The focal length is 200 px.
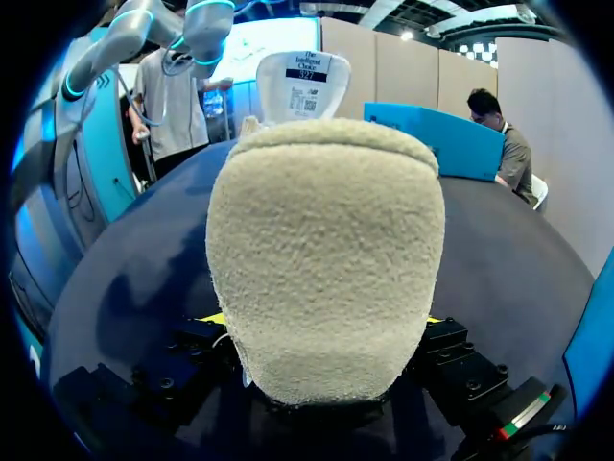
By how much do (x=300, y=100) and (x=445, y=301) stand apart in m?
0.202

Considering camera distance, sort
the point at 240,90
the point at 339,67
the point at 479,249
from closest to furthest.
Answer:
1. the point at 339,67
2. the point at 479,249
3. the point at 240,90

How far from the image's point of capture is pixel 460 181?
356 mm

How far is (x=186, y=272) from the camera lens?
0.536 ft

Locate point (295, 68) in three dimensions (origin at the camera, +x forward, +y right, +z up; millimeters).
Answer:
(119, -21, 134)

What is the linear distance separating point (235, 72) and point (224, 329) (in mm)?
1980

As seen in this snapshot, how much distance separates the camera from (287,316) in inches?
2.05

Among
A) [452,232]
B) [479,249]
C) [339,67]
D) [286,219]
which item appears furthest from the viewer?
[452,232]

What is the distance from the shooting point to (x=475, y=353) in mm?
51

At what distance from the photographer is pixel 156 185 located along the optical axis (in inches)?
15.23

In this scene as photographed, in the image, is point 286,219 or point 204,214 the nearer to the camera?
point 286,219

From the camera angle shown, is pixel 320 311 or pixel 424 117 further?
pixel 424 117

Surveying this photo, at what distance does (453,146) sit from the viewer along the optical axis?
334 mm

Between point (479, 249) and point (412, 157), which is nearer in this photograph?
point (412, 157)

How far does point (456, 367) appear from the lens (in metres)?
0.047

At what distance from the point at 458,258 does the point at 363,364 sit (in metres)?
0.176

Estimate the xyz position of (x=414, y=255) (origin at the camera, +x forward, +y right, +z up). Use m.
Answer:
(0.049, 0.025, -0.005)

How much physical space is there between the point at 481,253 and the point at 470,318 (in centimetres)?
9.9

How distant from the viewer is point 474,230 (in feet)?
0.697

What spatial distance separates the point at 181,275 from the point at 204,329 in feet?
0.423

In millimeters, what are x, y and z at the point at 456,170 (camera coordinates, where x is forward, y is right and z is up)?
(369, 309, 151)

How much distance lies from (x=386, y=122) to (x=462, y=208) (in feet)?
1.042

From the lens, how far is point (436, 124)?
305 millimetres
